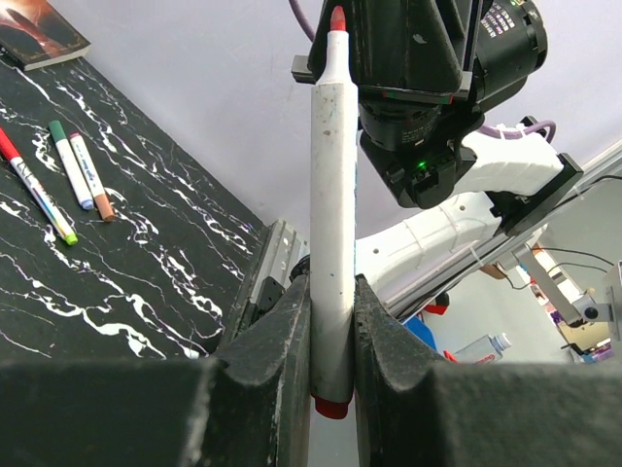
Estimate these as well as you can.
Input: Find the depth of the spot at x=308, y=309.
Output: I'd say 11 cm.
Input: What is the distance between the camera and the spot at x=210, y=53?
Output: The spot at x=210, y=53 sits about 67 cm away.
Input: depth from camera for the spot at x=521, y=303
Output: I'd say 290 cm.
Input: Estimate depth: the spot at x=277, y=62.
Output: It's about 67 cm away.
